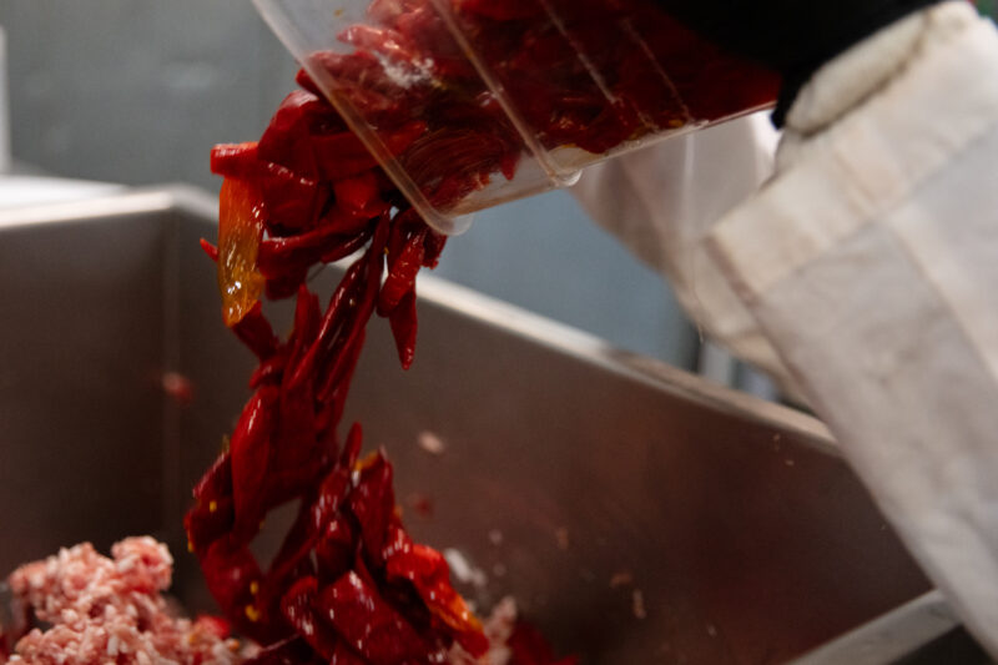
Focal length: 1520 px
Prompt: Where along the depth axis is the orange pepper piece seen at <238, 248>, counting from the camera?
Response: 37.9 inches

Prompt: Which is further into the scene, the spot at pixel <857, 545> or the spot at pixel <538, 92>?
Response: The spot at pixel <857, 545>

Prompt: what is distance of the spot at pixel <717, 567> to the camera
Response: 46.5 inches

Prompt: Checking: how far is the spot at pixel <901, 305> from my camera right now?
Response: 31.1 inches

